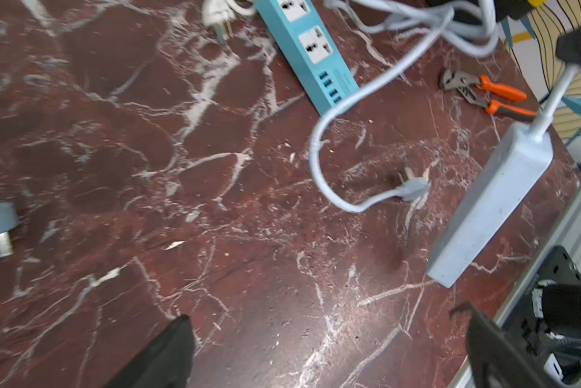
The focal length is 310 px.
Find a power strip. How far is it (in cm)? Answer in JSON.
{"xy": [286, 9], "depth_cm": 34.0}
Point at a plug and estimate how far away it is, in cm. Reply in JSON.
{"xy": [219, 14], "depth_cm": 32.9}
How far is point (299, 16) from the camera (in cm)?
34.8
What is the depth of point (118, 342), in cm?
25.0
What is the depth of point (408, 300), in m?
0.368
